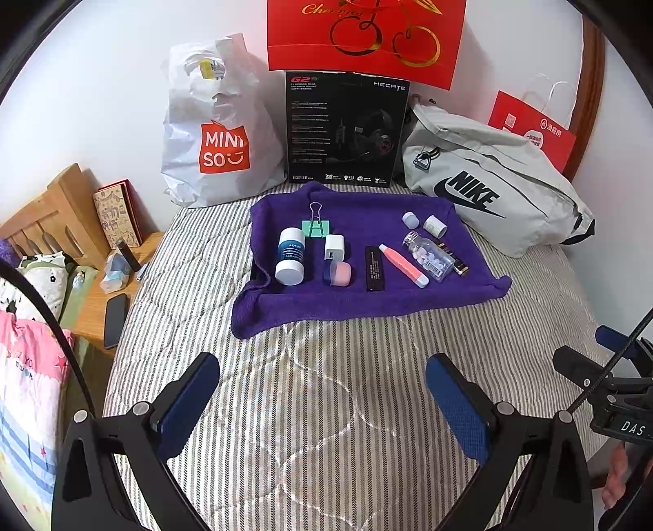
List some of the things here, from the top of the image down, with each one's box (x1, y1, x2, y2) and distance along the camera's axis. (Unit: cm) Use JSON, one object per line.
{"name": "white plastic bag", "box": [162, 34, 284, 207], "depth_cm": 32.3}
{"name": "black headset box", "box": [286, 71, 409, 187], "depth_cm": 38.3}
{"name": "purple towel", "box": [231, 182, 511, 339], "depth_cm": 40.9}
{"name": "green binder clip", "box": [302, 202, 330, 238], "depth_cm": 37.4}
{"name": "clear glass bottle", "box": [403, 231, 455, 282], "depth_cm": 32.1}
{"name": "white power adapter", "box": [324, 234, 345, 262], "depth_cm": 33.2}
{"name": "pink highlighter pen", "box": [379, 245, 429, 288], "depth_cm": 32.3}
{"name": "black smartphone", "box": [103, 293, 128, 349], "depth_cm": 47.0}

